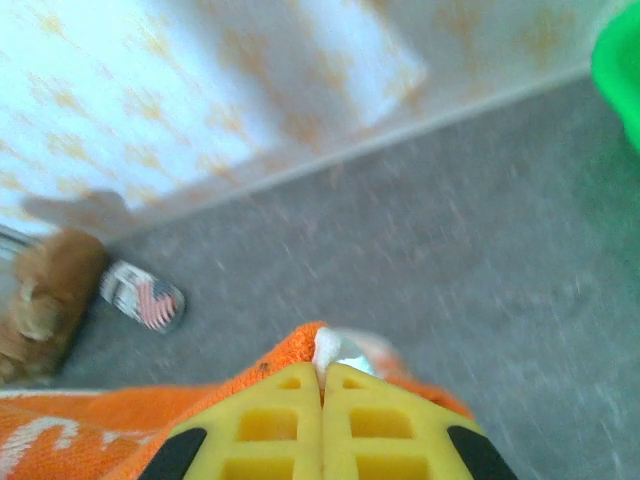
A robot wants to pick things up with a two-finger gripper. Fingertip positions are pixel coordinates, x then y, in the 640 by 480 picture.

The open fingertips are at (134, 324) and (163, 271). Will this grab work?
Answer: Yes

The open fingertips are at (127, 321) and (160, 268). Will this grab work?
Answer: Yes

